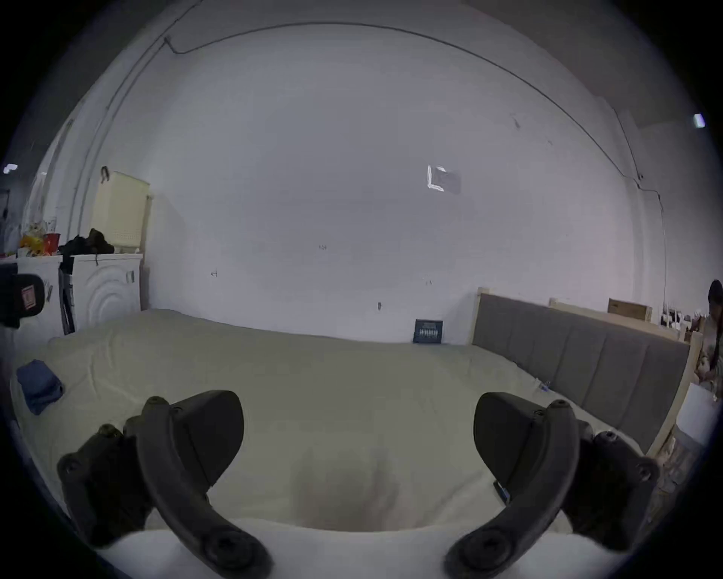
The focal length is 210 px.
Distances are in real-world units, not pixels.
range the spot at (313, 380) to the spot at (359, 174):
104.7 cm
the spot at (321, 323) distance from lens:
114.2 cm
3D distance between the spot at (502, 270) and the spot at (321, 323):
119.2 cm
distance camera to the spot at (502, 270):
121.7 cm
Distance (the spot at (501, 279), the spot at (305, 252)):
123.6 cm
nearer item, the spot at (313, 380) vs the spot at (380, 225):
the spot at (313, 380)
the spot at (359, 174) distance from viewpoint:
108.7 cm
